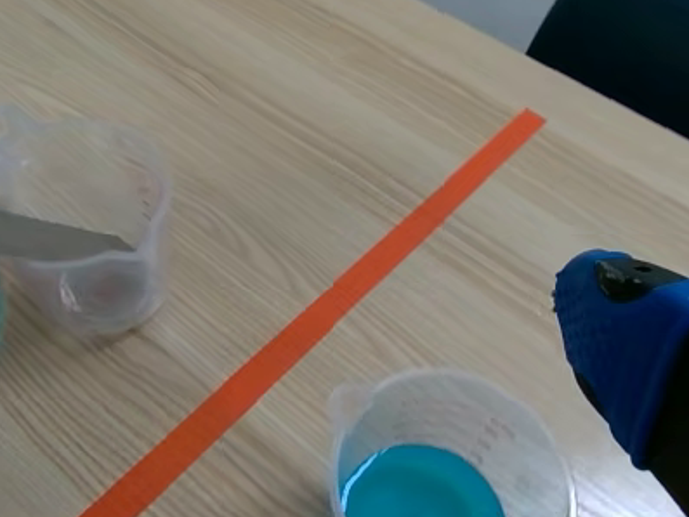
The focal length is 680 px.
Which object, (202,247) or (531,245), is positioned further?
(531,245)

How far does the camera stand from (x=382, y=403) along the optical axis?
0.284 m

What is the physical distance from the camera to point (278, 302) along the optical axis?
1.314 ft

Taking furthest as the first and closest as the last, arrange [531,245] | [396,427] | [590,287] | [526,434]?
[531,245]
[396,427]
[526,434]
[590,287]

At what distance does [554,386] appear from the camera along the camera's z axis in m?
0.387

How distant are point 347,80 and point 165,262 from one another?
22.0 cm

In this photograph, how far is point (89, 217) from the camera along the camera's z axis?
1.379 feet

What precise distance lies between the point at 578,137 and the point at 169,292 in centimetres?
32.9

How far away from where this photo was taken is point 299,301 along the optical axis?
1.322 feet

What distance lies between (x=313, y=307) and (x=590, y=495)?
181 millimetres

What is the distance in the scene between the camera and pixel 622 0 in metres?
0.592

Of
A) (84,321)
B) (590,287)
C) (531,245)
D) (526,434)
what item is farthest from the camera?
(531,245)

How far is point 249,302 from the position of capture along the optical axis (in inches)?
15.68

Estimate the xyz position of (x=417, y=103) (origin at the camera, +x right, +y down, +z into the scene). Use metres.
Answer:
(0.056, -0.120, 0.526)

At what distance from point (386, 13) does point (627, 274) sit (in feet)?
1.799

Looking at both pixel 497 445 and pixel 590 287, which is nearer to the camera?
pixel 590 287

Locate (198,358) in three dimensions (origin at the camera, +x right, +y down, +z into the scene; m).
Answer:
(-0.080, 0.055, 0.372)

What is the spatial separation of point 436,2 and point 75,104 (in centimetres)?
73.5

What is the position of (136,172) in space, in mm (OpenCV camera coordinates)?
(-130, -54, 423)

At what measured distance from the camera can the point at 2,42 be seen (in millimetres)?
516

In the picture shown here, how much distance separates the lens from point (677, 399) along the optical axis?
8.7cm

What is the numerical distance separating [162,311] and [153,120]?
16.2cm

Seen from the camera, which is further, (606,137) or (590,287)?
(606,137)
